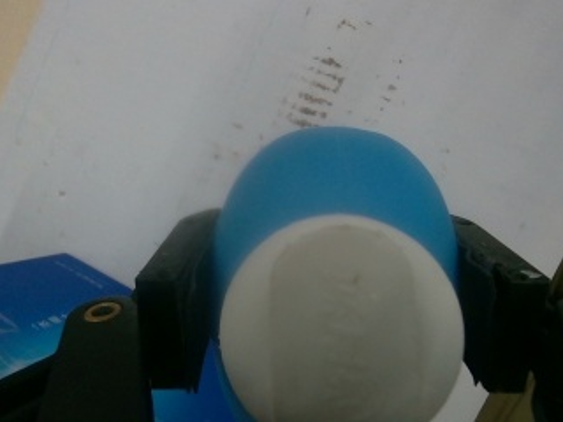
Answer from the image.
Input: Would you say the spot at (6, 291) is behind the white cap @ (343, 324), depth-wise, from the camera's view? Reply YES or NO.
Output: YES.
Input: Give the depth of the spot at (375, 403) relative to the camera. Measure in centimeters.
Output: 6.5cm.
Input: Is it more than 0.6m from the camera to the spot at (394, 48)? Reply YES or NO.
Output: NO.
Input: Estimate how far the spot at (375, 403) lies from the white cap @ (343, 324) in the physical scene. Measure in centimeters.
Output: 1.4cm.
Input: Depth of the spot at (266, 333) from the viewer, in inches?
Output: 2.7in.
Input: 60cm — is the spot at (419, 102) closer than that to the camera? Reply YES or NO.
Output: YES.
